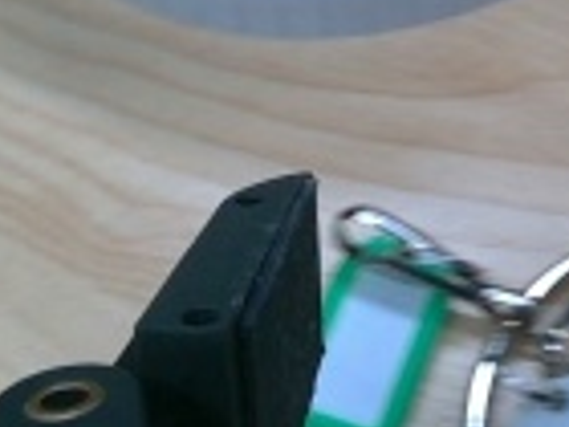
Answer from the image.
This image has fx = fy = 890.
**Question:** Quick sanity check: the surface at (140, 107) more than 390 mm out from the camera?
[A] Yes [B] No
**Answer:** [B] No

**Question:** Could you estimate how far the surface at (258, 42) is from the camera?
[A] 205 mm [B] 684 mm [C] 374 mm
**Answer:** [A] 205 mm

**Question:** What's the depth of the surface at (489, 282) in this frame?
[A] 157 mm [B] 99 mm [C] 62 mm
**Answer:** [A] 157 mm

**Question:** How far away does the surface at (457, 290) sit from the point where this was shot?
[A] 155 mm [B] 278 mm
**Answer:** [A] 155 mm

**Question:** Judging by depth only, is the surface at (440, 91) nearer to the viewer than the surface at (270, 221)?
[A] No [B] Yes
**Answer:** [A] No

**Question:** distance from camera to the surface at (347, 34)?
[A] 127 mm [B] 199 mm
**Answer:** [B] 199 mm

